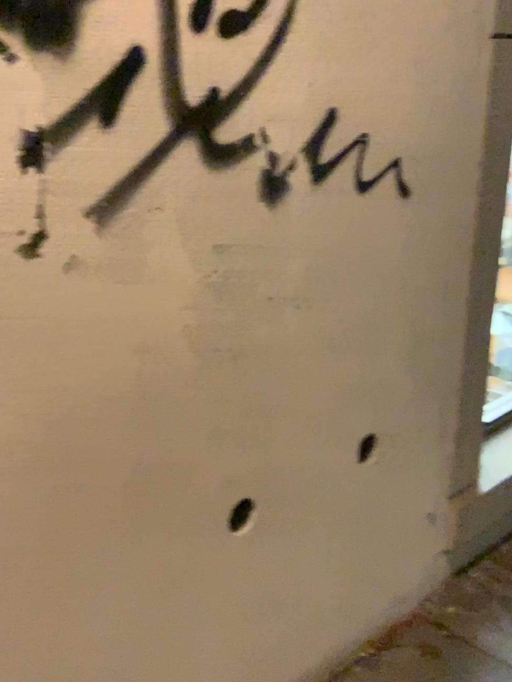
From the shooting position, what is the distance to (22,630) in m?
1.27

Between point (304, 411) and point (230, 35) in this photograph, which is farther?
point (304, 411)

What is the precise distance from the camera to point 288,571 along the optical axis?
5.84 ft

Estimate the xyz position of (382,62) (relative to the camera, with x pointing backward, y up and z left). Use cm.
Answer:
(-160, 53, -24)

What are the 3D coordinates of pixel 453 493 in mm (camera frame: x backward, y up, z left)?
(-2253, -405, -525)

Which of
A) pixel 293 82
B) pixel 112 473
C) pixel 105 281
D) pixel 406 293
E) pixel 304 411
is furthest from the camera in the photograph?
pixel 406 293

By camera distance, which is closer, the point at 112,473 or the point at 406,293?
the point at 112,473

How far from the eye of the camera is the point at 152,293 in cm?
131

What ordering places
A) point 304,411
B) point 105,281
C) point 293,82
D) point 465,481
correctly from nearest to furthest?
point 105,281 → point 293,82 → point 304,411 → point 465,481

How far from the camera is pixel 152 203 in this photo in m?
1.26

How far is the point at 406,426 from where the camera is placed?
79.1 inches

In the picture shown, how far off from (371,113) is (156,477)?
798 millimetres

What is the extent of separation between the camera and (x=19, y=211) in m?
1.09

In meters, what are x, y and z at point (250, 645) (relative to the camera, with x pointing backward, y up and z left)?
(-1.73, -0.63, 0.01)

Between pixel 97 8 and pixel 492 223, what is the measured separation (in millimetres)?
1257

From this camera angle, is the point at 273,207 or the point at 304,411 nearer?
the point at 273,207

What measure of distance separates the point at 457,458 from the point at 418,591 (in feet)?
1.19

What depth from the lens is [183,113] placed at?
1262 mm

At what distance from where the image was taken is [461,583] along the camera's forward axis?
231 cm

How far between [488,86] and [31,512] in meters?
1.38

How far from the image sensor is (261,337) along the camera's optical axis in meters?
1.53

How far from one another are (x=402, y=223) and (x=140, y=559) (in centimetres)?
88

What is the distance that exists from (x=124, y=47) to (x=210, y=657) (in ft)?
3.74
